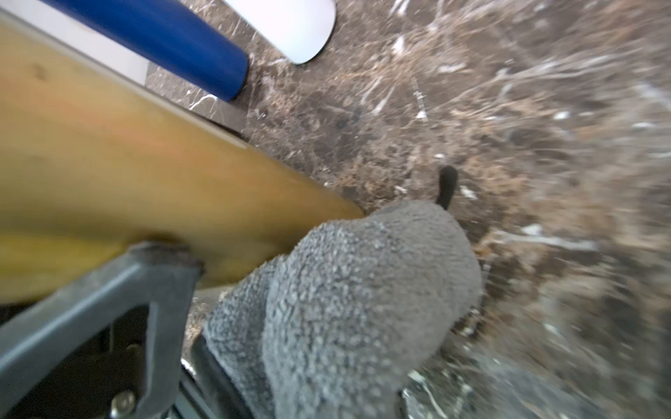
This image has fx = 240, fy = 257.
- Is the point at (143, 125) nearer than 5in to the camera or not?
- yes
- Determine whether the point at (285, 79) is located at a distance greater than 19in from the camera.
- no
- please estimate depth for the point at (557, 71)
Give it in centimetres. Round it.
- approx. 13cm
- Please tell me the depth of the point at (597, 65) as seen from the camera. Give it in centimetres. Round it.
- approx. 12cm
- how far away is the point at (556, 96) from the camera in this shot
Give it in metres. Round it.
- approx. 0.13m
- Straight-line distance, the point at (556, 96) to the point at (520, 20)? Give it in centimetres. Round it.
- approx. 5cm
